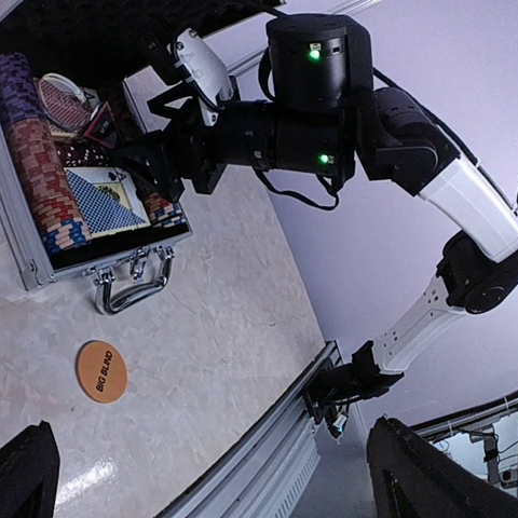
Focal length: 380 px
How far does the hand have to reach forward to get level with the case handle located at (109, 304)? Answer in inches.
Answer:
7.5 in
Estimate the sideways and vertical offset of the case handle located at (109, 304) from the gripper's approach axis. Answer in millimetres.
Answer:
left by 79 mm / down by 77 mm
